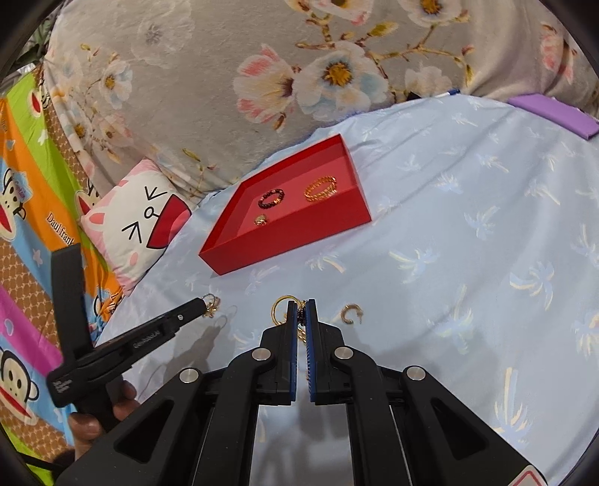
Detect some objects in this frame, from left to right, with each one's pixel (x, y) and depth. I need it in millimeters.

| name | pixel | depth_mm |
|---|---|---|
| floral pillow | [132, 225] | 556 |
| red box | [245, 233] | 281 |
| gold ring | [331, 190] | 350 |

